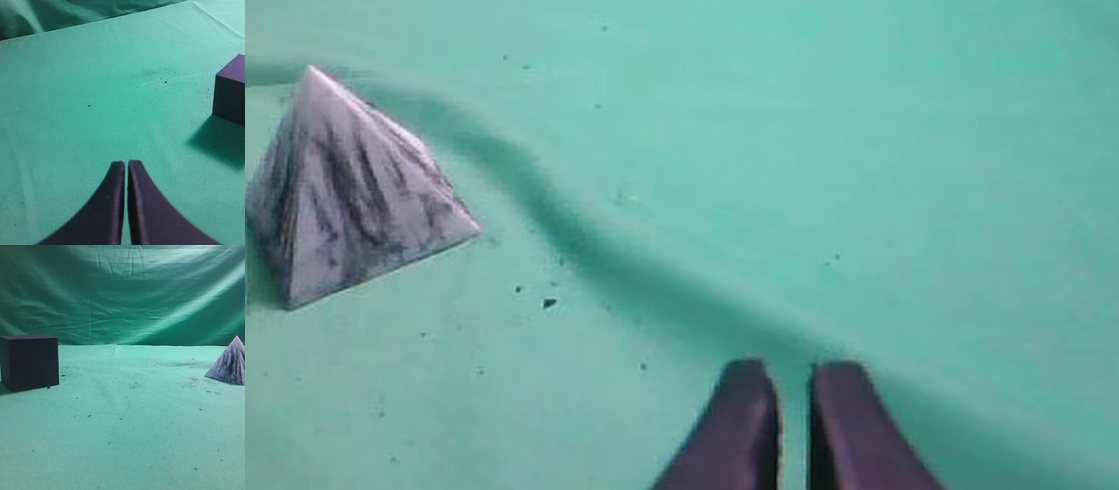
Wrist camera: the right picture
**What's the pyramid at <345, 198>'s width? No need to be exact.**
My estimate is 6 cm.

